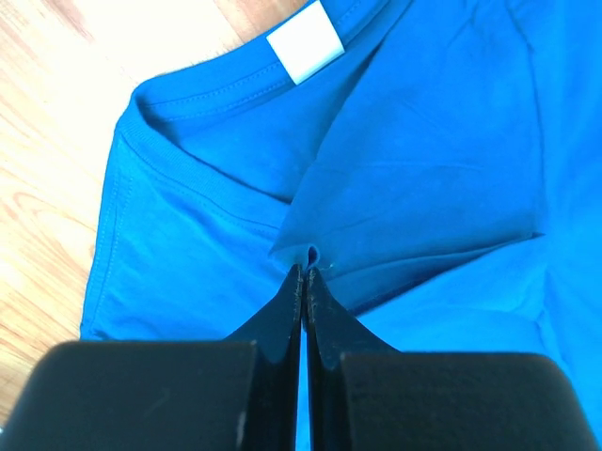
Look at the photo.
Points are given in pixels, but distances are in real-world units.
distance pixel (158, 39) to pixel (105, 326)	165mm
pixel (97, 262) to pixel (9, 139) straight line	71mm
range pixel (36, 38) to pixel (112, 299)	134mm
